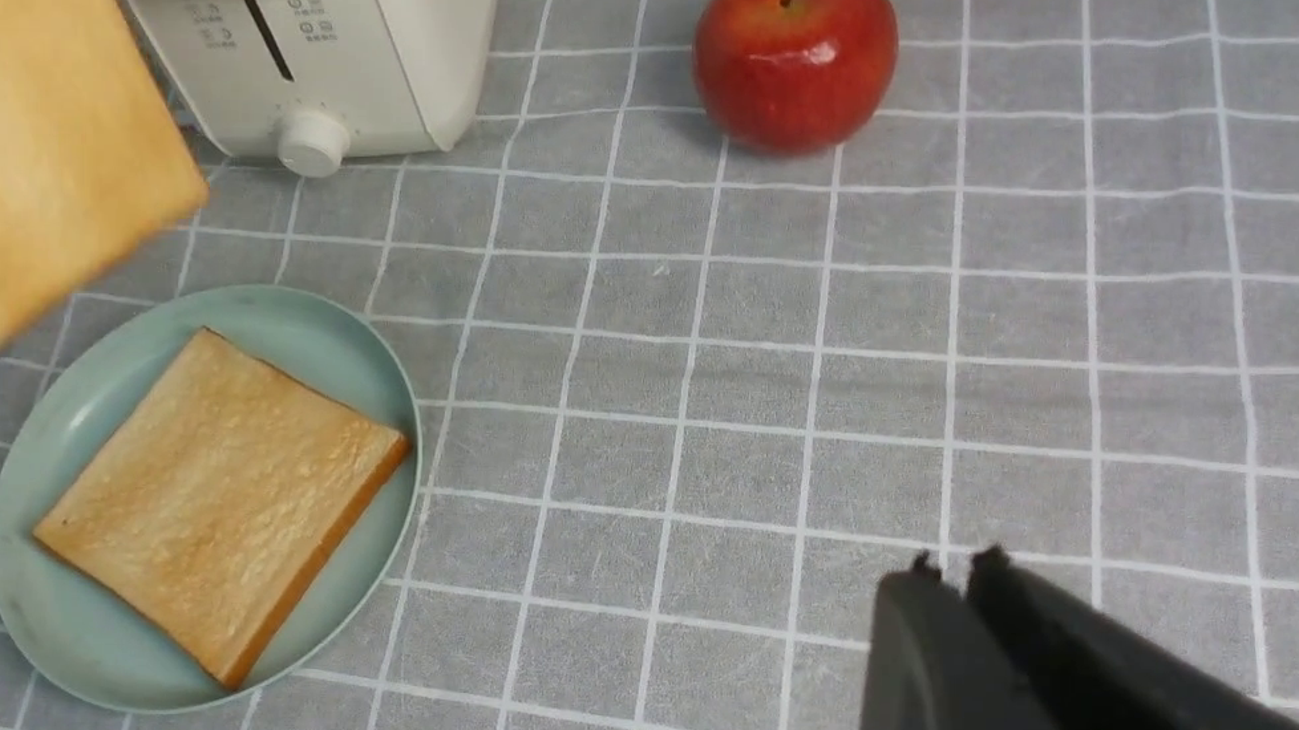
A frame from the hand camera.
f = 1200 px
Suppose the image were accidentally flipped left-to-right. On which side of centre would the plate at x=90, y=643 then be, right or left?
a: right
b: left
a
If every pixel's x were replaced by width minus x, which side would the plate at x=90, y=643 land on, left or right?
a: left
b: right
b
